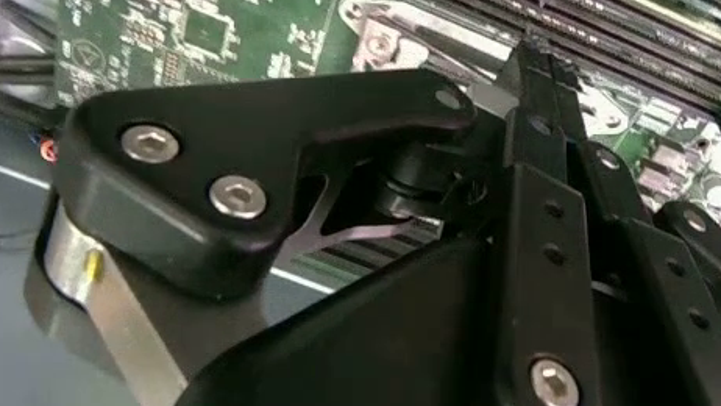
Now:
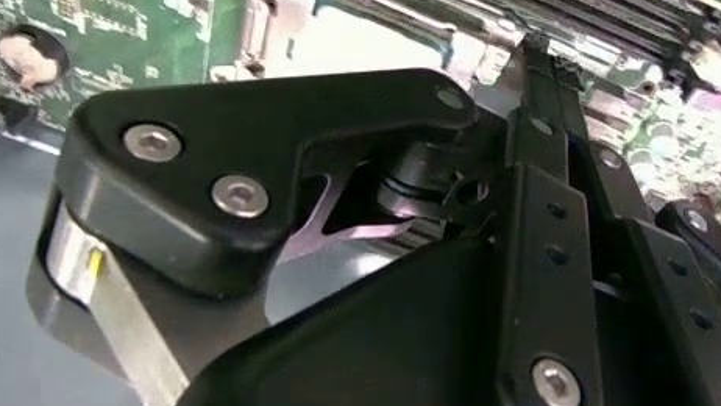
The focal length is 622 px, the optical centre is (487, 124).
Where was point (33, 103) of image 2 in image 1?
hidden
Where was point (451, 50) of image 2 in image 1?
hidden
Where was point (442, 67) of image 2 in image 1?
hidden
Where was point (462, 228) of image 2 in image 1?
on the gripper
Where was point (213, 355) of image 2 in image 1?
on the gripper
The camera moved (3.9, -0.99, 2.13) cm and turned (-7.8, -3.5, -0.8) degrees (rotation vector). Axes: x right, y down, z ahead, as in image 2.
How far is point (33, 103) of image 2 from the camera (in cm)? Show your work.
Same point in image 1: hidden, so can't triangulate
Estimated depth ≈ 23.5 cm
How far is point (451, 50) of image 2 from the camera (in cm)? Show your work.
Same point in image 1: hidden, so can't triangulate
Estimated depth ≈ 18.2 cm
